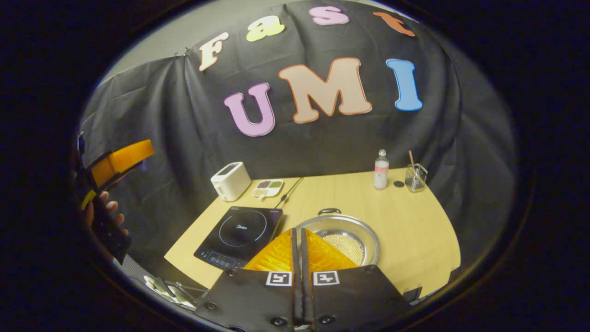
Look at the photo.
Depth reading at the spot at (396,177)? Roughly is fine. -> 63 centimetres
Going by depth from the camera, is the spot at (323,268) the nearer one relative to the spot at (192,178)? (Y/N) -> Y
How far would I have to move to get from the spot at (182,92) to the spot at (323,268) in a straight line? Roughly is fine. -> 105 centimetres
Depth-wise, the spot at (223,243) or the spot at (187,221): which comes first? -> The spot at (223,243)
